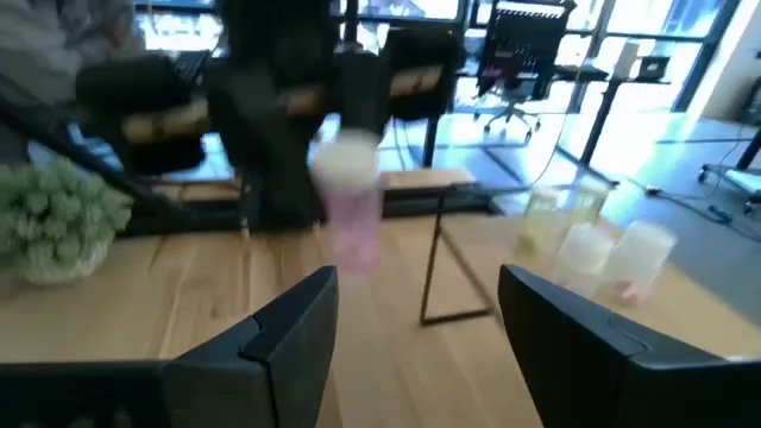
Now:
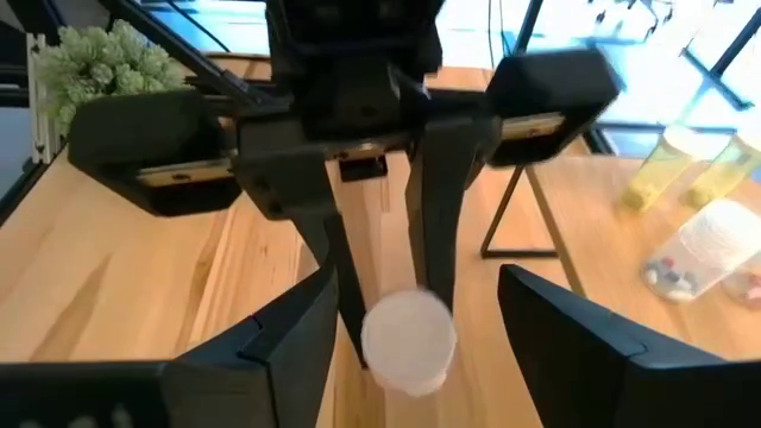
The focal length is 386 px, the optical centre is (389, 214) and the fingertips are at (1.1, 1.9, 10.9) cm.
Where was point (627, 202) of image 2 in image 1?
[523, 247]
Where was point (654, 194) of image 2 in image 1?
[540, 236]
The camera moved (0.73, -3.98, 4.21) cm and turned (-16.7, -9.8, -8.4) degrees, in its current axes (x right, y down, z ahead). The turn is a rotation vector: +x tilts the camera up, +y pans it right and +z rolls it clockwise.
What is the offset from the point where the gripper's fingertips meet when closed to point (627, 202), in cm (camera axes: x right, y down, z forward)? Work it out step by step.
Match in image 1: (523, 247)
Lens distortion: small
Corrected for the turn = (523, 247) rotated by (16.7, 9.8, 8.4) degrees = (606, 158)
Disparity in y = 158 - 202 = -44 px
Pixels from centre = 158 - 214 = -56 px
Depth = (focal length * move down - pixels from centre * move ahead) / disparity = (386 * (-3.98) - (-56) * 4.21) / (-44) = (-1536.28 - (-235.76)) / (-44) = -1300.52 / (-44) = 29.6 cm
Right of the camera ~ 18.5 cm
Down from the camera ~ -0.9 cm
Offset = (right, down, depth) - fingertips = (18.5, -0.9, 29.6) - (1.1, 1.9, 10.9) = (17.4, -2.8, 18.7) cm
Between the fingers? no
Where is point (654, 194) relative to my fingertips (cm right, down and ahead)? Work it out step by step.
Match in image 1: (540, 236)
Lens distortion: small
Corrected for the turn = (540, 236) rotated by (16.7, 9.8, 8.4) degrees = (630, 149)
Disparity in y = 149 - 194 = -45 px
Pixels from centre = 149 - 214 = -65 px
Depth = (focal length * move down - pixels from centre * move ahead) / disparity = (386 * (-3.98) - (-65) * 4.21) / (-45) = (-1536.28 - (-273.65)) / (-45) = -1262.63 / (-45) = 28.1 cm
Right of the camera ~ 19.5 cm
Down from the camera ~ -1.5 cm
Offset = (right, down, depth) - fingertips = (19.5, -1.5, 28.1) - (1.1, 1.9, 10.9) = (18.4, -3.4, 17.2) cm
Between the fingers? no
